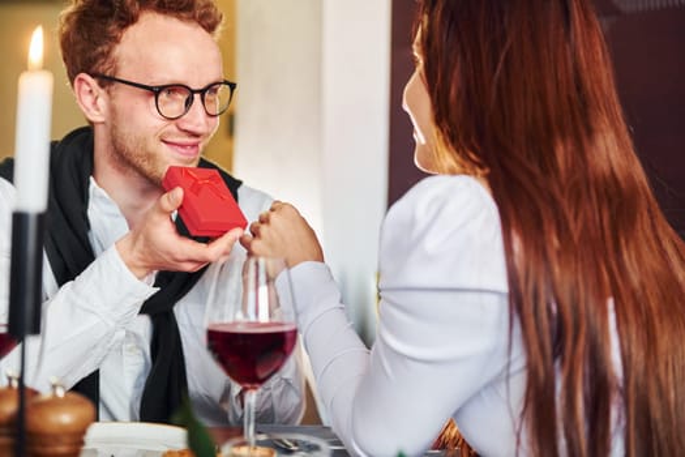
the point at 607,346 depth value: 1.19 m
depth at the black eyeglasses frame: 1.81 m
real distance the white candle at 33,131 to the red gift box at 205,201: 0.53 m
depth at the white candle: 0.99 m
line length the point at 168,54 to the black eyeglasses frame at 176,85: 0.05 m
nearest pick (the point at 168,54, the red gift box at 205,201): the red gift box at 205,201
